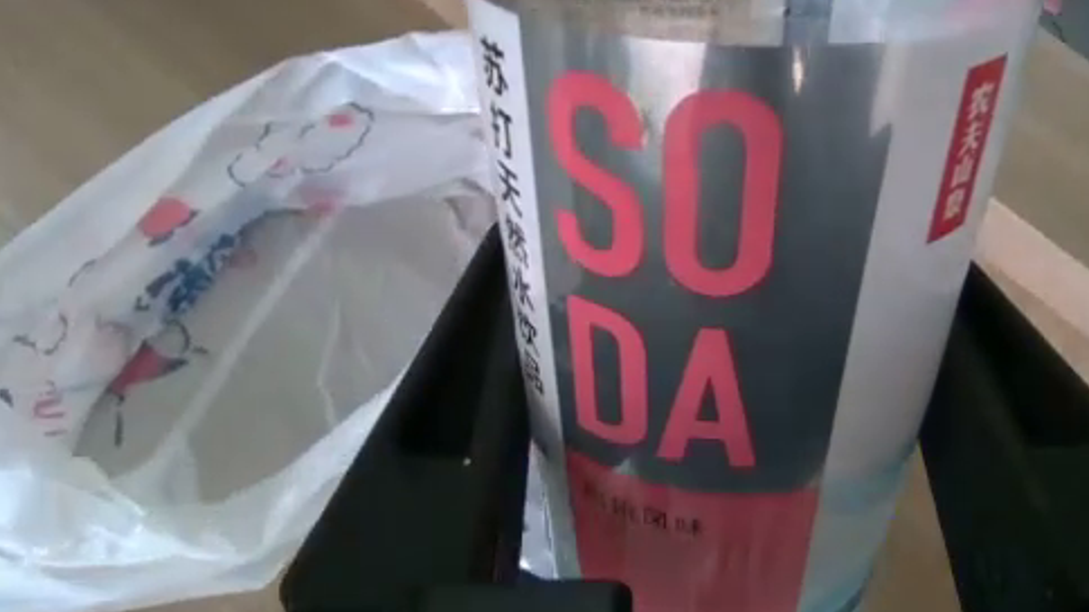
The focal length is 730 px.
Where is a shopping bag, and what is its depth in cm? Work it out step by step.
Pixel: (196, 358)
Endpoints: (168, 126), (243, 590)
Span in pixels = sqrt((243 - 168)**2 + (590 - 126)**2) = 470 px
True span ~ 24.1 cm
Depth = focal length * true span / span in pixels = 730 * 24.1 / 470 = 37.4 cm
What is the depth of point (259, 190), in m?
0.449
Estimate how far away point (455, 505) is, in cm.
7.9
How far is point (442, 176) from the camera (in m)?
0.468
